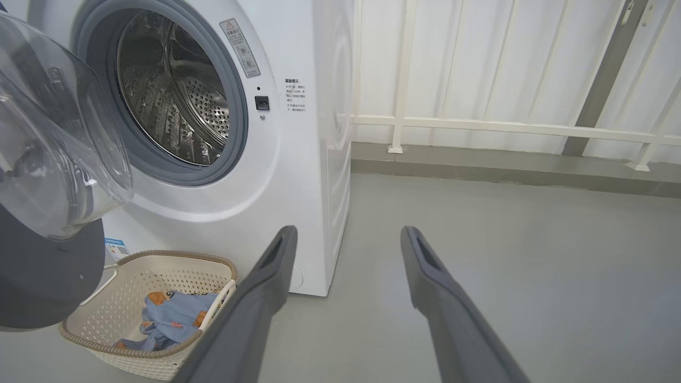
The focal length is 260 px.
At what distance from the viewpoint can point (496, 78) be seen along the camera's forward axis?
105.6 centimetres

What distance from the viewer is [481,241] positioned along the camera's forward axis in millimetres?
795

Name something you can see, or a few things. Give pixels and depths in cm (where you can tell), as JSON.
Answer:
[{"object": "cream basket", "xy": [132, 298], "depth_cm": 56.6}, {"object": "clear glass bowl", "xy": [54, 159]}]

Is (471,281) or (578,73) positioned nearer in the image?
(471,281)

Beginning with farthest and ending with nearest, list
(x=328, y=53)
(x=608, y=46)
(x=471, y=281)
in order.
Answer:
1. (x=608, y=46)
2. (x=471, y=281)
3. (x=328, y=53)

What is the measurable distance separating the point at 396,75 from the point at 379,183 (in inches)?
18.51

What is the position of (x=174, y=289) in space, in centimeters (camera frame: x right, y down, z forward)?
(-38.0, 22.8, 60.7)

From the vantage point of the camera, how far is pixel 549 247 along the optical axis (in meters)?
0.764

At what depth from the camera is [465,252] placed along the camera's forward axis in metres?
0.758

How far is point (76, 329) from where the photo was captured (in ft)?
1.479

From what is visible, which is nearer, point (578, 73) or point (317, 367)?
point (317, 367)

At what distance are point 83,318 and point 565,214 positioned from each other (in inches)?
53.37

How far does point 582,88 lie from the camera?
3.368 feet

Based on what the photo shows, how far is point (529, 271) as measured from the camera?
0.684m

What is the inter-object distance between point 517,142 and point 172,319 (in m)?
1.474

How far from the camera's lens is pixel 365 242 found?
80.0 cm

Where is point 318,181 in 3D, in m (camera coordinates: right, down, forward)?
(-0.033, -0.016, 0.452)

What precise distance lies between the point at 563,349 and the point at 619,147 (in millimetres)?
1148
